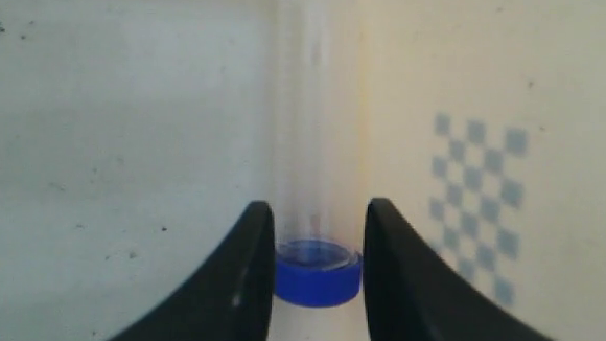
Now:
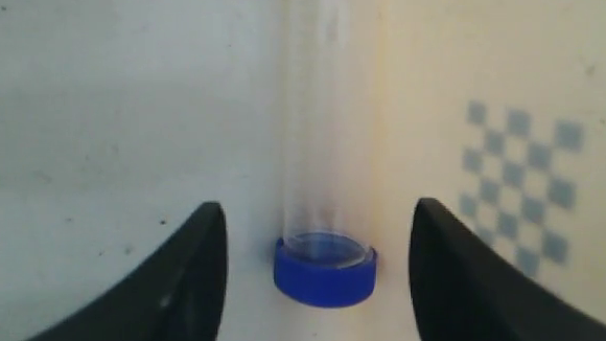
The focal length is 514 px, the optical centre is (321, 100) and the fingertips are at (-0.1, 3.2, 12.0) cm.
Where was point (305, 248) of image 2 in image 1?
[296, 253]
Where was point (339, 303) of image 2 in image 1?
[327, 303]
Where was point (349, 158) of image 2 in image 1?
[334, 169]
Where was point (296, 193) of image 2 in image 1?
[286, 202]
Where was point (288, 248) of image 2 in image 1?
[279, 254]
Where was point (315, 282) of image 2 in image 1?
[306, 285]
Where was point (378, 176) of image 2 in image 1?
[362, 185]
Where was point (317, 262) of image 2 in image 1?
[308, 265]
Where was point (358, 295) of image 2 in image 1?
[345, 295]
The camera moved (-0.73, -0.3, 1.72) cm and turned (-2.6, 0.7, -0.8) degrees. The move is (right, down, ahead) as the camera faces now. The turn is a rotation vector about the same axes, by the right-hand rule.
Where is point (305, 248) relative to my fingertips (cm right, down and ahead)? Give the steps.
In image 1: (296, 253)
Lens distortion: small
With the camera's turn undone = (296, 253) rotated by (2.6, -0.7, 0.8) degrees = (288, 228)
Shift in y = 228 - 248 = -20 px
Pixels from centre = 228 - 100 = 128 px
Depth = (focal length * move down - pixels from centre * move ahead) / shift = (514 * (-0.3) - 128 * 1.72) / (-20) = (-154.2 - 220.16) / (-20) = -374.36 / (-20) = 18.7 cm
Right of the camera = (x - centre x) * depth / focal length = (305 - 321) * 18.7 / 514 = -0.6 cm
Down from the camera = (y - centre y) * depth / focal length = (248 - 100) * 18.7 / 514 = 5.4 cm
From the fingertips = (right, down, depth) - fingertips = (-0.6, 5.4, 18.7) - (-0.1, 3.2, 12.0) = (-0.5, 2.2, 6.7) cm
Between the fingers? no
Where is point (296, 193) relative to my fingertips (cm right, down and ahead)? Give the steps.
In image 1: (286, 202)
Lens distortion: small
With the camera's turn undone = (286, 202) rotated by (2.6, -0.7, 0.8) degrees = (279, 178)
Shift in x = 279 - 296 = -17 px
Pixels from centre = 279 - 321 = -42 px
Depth = (focal length * move right - pixels from centre * move ahead) / shift = (514 * (-0.73) - (-42) * 1.72) / (-17) = (-375.22 - (-72.24)) / (-17) = -302.98 / (-17) = 17.8 cm
Right of the camera = (x - centre x) * depth / focal length = (296 - 321) * 17.8 / 514 = -0.9 cm
Down from the camera = (y - centre y) * depth / focal length = (193 - 100) * 17.8 / 514 = 3.2 cm
From the fingertips = (right, down, depth) - fingertips = (-0.9, 3.2, 17.8) - (-0.1, 3.2, 12.0) = (-0.8, 0.0, 5.8) cm
Between the fingers? no
